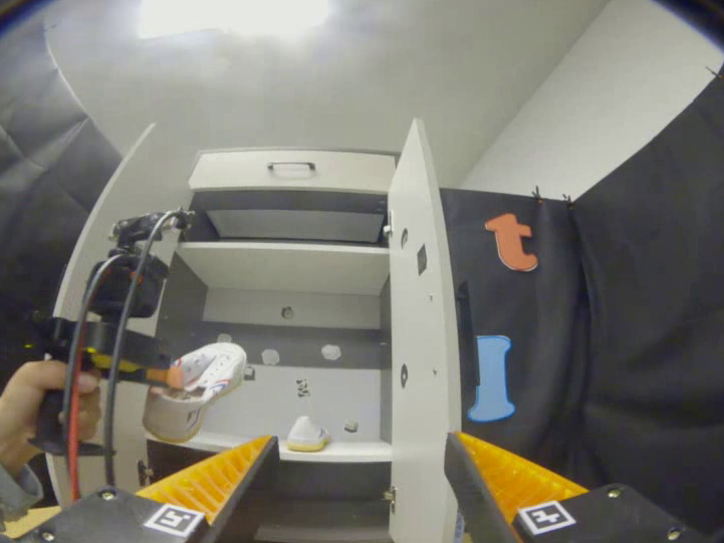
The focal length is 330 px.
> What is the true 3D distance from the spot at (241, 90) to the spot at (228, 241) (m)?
Around 1.630m, point to point.
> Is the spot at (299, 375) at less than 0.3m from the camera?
no
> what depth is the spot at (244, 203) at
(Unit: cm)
Its depth is about 79.7cm.
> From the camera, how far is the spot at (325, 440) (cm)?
The spot at (325, 440) sits about 57.2cm away.
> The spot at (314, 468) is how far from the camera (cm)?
The camera is 67.2cm from the spot at (314, 468).
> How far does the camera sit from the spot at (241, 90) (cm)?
It's 181.4cm away.
